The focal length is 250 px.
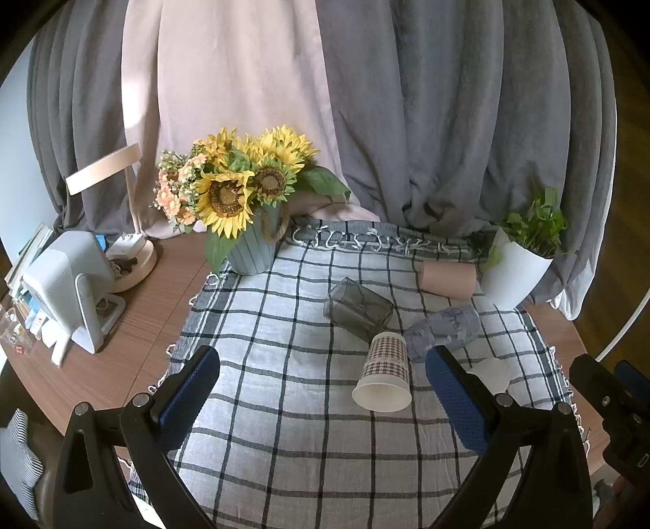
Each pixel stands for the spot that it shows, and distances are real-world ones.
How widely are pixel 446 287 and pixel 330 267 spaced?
238 mm

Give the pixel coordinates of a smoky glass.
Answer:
[358, 309]

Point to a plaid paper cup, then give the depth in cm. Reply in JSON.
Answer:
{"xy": [384, 373], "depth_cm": 26.9}

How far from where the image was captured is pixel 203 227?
0.614 meters

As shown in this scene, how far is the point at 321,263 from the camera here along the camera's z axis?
529mm

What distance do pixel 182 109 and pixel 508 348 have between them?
2.640ft

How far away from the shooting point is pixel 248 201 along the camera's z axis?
30.4cm

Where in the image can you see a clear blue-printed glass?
(444, 331)

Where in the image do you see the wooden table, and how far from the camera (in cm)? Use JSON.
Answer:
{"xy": [150, 321], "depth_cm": 38.3}

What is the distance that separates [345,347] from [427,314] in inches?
6.77

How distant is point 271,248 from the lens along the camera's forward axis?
1.567 feet

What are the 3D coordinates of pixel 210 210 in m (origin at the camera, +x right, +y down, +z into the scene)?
(-0.156, -0.092, 0.316)

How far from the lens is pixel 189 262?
0.522m

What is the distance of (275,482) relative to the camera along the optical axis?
0.215 meters

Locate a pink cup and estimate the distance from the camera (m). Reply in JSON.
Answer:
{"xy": [446, 279], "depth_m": 0.432}

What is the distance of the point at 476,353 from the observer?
36.0 centimetres

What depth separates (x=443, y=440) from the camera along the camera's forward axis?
25.2 cm

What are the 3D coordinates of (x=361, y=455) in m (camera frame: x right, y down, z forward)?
(0.048, 0.219, 0.246)

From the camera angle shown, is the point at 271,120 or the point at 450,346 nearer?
the point at 450,346

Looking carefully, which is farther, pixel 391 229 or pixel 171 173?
pixel 391 229

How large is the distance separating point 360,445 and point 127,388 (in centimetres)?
35.9

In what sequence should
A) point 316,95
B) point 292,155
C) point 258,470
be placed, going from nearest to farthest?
point 258,470, point 292,155, point 316,95

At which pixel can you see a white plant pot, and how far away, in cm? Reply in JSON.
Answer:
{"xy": [514, 269], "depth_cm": 37.6}
